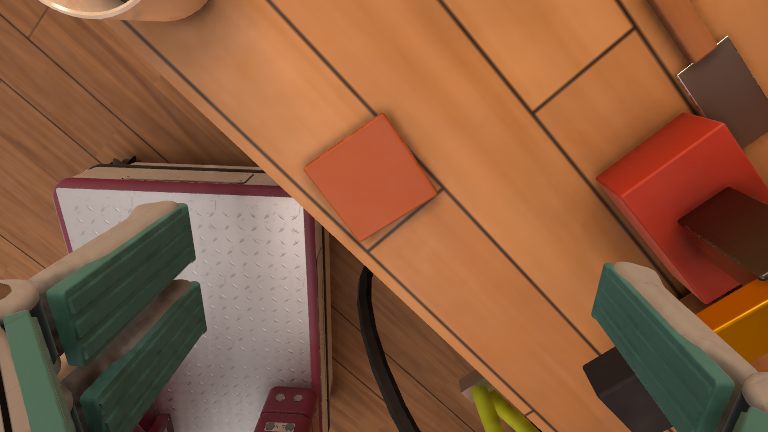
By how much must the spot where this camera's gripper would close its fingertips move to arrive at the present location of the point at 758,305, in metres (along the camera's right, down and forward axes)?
(0.176, 0.024, 0.076)

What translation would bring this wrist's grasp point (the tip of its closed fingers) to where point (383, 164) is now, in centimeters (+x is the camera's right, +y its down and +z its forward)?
(-0.4, -5.6, 17.8)

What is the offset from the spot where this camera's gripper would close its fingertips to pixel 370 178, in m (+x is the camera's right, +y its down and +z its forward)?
(-0.013, -0.046, 0.183)

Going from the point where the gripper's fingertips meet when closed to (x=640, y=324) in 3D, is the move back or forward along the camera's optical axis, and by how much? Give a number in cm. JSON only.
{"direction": "back", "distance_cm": 2.6}

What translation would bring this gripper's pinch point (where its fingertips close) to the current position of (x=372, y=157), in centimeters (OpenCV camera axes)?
(-1.2, -6.1, 17.7)

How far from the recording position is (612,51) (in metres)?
0.282

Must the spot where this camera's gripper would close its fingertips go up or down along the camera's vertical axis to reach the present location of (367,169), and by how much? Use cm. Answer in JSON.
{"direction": "up", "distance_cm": 5.3}

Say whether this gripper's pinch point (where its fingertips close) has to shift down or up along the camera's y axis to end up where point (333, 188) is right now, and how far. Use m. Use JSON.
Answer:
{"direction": "up", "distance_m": 0.039}

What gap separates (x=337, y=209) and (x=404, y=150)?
0.067 metres

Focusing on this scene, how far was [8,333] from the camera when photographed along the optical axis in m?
0.069

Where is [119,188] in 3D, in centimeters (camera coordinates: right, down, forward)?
(-52.6, -5.5, 86.0)

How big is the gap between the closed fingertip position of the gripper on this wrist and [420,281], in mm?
227

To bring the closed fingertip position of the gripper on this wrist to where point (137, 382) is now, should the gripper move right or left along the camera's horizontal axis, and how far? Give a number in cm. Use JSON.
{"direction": "left", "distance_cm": 6.3}

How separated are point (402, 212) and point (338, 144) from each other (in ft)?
0.225

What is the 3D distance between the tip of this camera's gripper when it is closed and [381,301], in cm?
110.5

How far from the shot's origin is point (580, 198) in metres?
0.321

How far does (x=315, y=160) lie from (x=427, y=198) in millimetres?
86

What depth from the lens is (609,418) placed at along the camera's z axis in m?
0.401

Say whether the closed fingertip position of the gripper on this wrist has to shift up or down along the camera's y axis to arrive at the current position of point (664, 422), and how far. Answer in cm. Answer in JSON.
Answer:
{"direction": "down", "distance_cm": 9.0}

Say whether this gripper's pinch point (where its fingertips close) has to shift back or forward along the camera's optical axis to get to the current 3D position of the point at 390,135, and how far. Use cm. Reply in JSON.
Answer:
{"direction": "forward", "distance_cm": 17.0}
